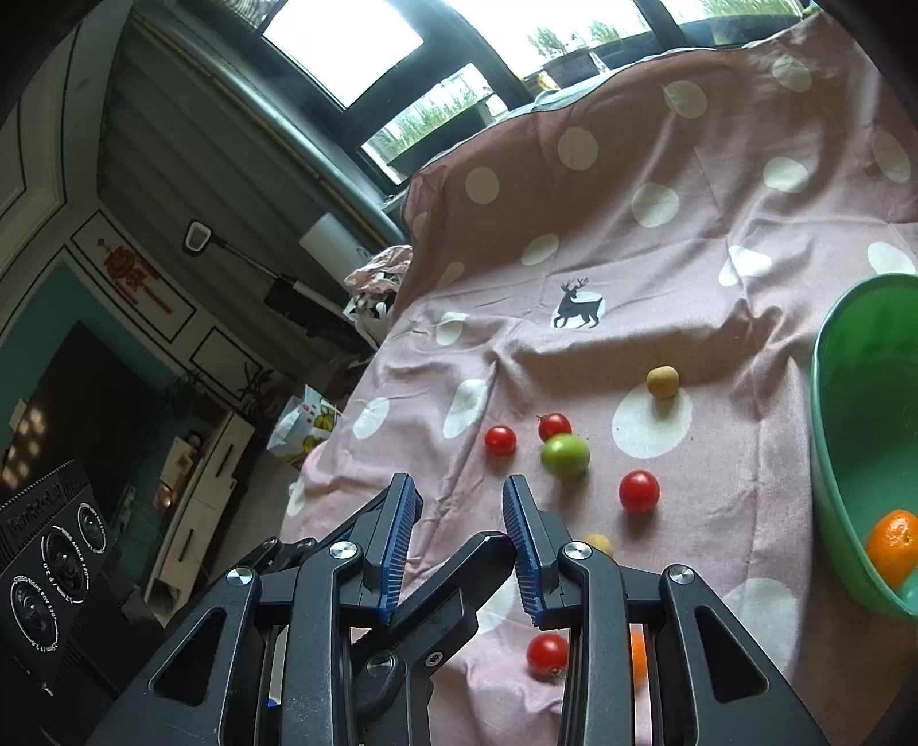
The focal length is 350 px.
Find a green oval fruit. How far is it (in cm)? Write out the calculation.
Pixel: (566, 454)
Edges: (565, 434), (565, 477)
Apparent span = 477 - 434 = 43 px
Real span ≈ 3.2 cm
Depth = focal length * real span / apparent span = 350 * 3.2 / 43 = 26.0 cm
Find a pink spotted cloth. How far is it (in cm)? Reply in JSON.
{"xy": [718, 195], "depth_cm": 28.5}
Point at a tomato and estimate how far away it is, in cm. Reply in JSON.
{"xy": [638, 490], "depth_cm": 19.8}
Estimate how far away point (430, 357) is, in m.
0.50
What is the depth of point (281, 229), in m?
1.28
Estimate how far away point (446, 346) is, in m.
0.49
